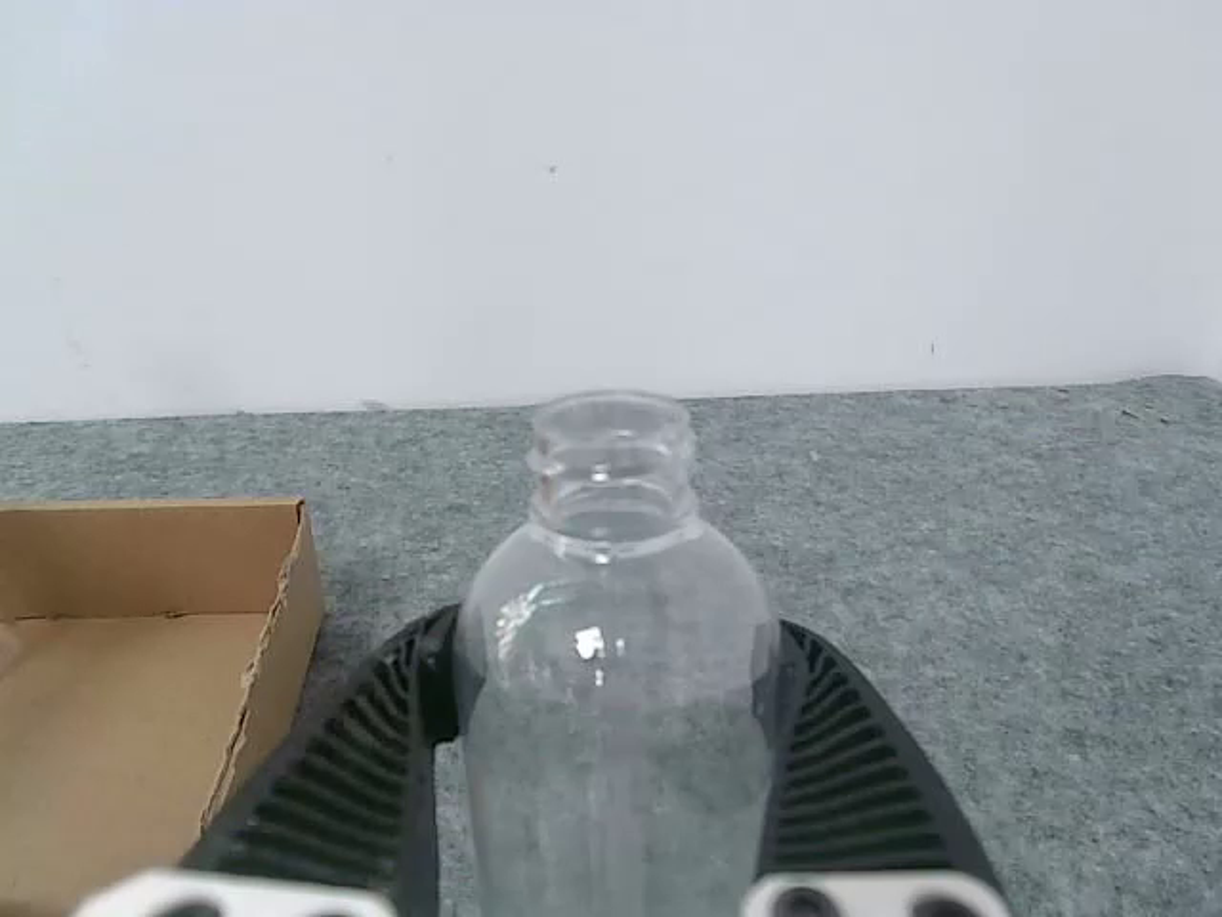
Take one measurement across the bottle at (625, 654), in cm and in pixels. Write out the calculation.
True size ≈ 4.3 cm
Endpoints: (457, 654), (776, 654)
Apparent size = 776 - 457 = 319 px
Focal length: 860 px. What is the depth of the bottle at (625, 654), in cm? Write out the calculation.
Distance from the camera = focal length · true size / apparent size = 860 · 4.3 / 319 = 11.6 cm
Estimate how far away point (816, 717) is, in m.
0.103
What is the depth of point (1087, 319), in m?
0.537
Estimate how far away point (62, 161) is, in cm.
41.3
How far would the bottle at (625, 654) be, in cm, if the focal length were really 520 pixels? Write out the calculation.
Distance from the camera = focal length · true size / apparent size = 520 · 4.3 / 319 = 7.0 cm
